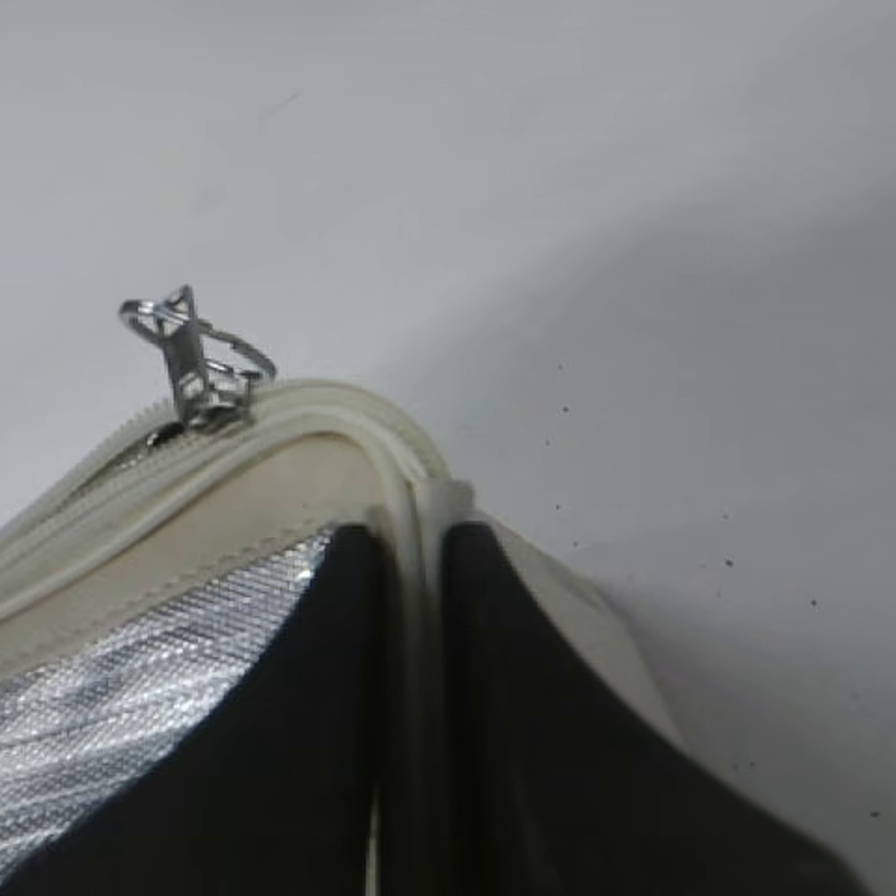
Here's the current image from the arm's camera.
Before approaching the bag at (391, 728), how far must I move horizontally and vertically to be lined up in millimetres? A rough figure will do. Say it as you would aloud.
Left by three millimetres, then down by zero millimetres
